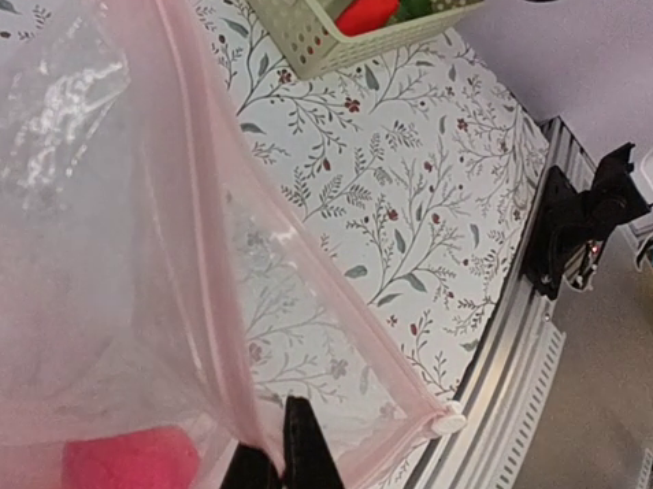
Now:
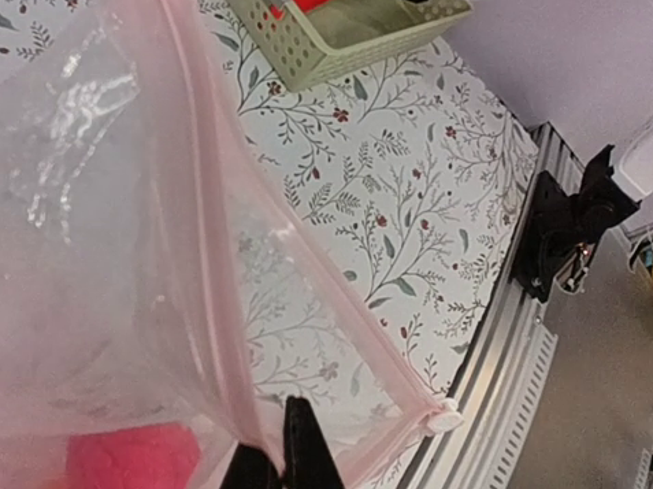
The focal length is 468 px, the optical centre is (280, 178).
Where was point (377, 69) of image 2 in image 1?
[388, 58]
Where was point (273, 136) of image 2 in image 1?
[283, 125]
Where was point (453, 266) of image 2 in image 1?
[464, 262]
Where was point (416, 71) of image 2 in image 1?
[428, 62]
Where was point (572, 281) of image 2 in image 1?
[581, 278]
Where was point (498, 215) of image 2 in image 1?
[509, 210]
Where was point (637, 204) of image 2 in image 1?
[649, 206]
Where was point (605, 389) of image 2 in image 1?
[611, 388]
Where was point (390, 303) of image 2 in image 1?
[400, 299]
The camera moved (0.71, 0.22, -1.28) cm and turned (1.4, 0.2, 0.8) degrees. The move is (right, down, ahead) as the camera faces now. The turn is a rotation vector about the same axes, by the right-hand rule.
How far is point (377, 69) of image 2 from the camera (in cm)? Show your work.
In image 1: (388, 58)
Lens distortion: small
Without the rotation = (388, 58) rotated by (-1.4, -0.2, -0.8) degrees = (384, 69)
Parallax in x = 384 − 377 = 7 px, too small to triangulate
Estimated depth ≈ 52.8 cm
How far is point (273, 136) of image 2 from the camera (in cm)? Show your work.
In image 1: (283, 125)
Lens distortion: small
Without the rotation = (283, 125) rotated by (-1.4, -0.2, -0.8) degrees = (281, 137)
Parallax in x = 281 − 273 = 8 px, too small to triangulate
Estimated depth ≈ 42.6 cm
